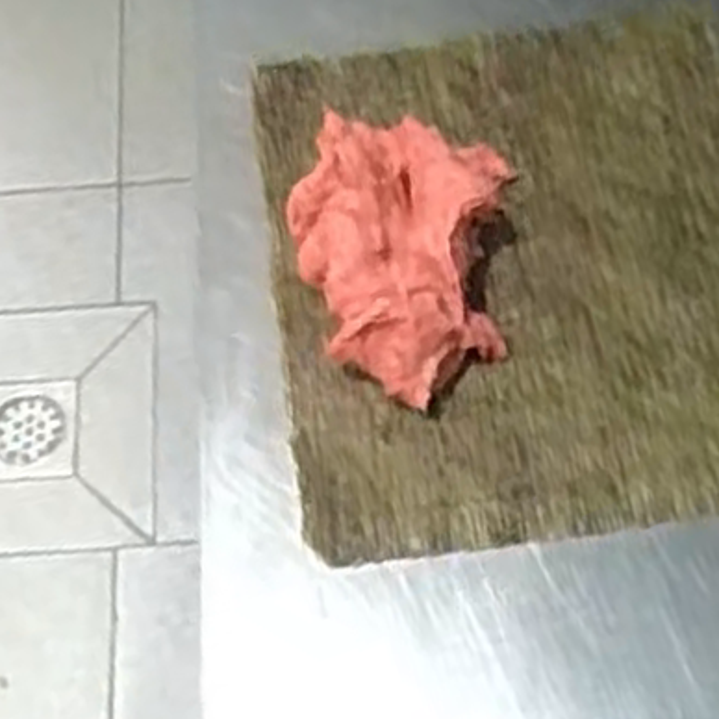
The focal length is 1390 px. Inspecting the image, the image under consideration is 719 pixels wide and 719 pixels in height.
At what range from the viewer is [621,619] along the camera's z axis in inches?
17.78

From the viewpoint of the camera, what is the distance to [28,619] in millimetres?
1305

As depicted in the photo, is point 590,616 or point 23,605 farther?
point 23,605

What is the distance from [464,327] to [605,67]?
131 mm

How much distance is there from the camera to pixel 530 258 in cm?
50.5

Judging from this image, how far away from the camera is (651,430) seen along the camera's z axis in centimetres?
47.4

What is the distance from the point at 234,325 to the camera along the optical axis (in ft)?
1.647

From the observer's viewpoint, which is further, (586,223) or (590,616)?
(586,223)

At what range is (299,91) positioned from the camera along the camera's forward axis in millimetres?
535

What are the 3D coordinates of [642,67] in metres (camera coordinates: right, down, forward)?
(0.110, -0.113, 0.532)

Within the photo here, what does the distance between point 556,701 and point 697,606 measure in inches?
2.12

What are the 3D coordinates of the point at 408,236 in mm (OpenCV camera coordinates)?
(17, -43, 487)

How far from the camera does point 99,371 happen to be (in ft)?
4.573

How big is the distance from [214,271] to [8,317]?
3.161 ft

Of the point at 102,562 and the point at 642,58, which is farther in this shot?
the point at 102,562

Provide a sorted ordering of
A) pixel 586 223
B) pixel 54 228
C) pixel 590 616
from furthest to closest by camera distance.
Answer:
1. pixel 54 228
2. pixel 586 223
3. pixel 590 616

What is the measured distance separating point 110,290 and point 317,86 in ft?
3.001

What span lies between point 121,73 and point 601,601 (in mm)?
1229

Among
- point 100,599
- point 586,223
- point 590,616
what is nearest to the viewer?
point 590,616

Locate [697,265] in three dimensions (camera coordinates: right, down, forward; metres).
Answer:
(0.120, -0.033, 0.495)

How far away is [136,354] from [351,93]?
0.891 metres

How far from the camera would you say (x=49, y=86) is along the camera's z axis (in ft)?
5.253

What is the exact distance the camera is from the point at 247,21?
57.4 centimetres
